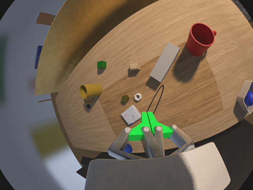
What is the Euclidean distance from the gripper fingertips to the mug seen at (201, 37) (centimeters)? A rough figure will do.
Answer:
33
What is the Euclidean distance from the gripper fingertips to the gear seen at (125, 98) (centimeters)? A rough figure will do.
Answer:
28
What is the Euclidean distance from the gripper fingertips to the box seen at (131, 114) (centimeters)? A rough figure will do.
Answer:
28
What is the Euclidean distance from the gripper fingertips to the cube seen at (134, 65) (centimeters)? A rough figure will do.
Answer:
26
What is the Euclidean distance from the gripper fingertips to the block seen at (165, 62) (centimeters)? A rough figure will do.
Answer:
23
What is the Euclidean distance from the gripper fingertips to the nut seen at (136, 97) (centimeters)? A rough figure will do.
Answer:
27
